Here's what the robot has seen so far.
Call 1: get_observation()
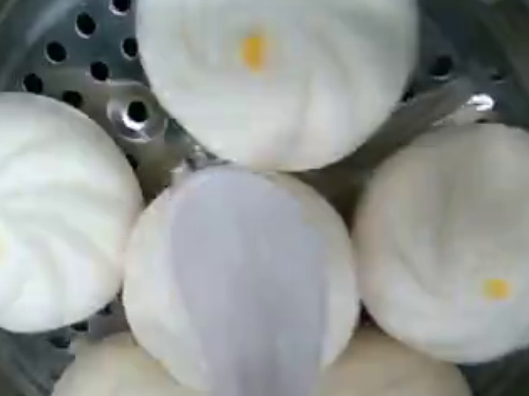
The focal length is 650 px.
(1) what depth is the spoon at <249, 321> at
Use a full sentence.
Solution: The camera sees the spoon at <249, 321> at a depth of 143 millimeters.
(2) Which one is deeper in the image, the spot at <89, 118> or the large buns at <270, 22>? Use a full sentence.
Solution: Of the two, the large buns at <270, 22> and the spot at <89, 118>, the farther is the spot at <89, 118>.
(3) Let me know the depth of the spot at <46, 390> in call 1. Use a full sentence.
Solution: Measured from the camera, the spot at <46, 390> in call 1 is 272 millimeters away.
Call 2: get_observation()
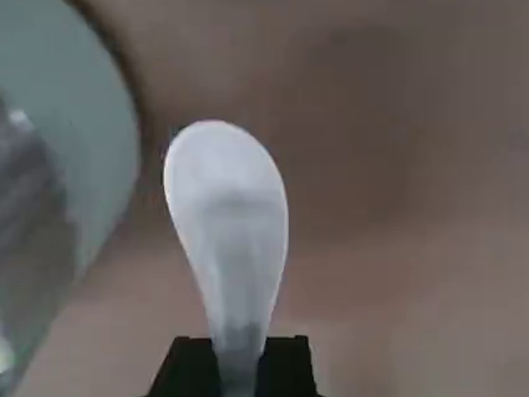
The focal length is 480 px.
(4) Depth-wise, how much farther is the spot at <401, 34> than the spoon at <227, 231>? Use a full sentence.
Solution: The depth gap between the spoon at <227, 231> and the farther spot at <401, 34> is 176 millimeters.
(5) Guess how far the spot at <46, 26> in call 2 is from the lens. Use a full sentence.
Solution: The distance from the camera to the spot at <46, 26> in call 2 is 267 millimeters.
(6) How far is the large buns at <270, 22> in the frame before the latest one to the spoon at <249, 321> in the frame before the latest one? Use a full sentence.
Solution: A string stretched from the large buns at <270, 22> in the frame before the latest one to the spoon at <249, 321> in the frame before the latest one would measure 74 millimeters.
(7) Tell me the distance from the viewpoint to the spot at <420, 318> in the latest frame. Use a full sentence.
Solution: The image puts the spot at <420, 318> in the latest frame at a depth of 456 millimeters.
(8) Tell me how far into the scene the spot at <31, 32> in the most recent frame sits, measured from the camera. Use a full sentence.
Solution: From where the picture was taken, the spot at <31, 32> in the most recent frame is about 253 millimeters away.
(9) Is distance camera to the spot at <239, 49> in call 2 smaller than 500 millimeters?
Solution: yes
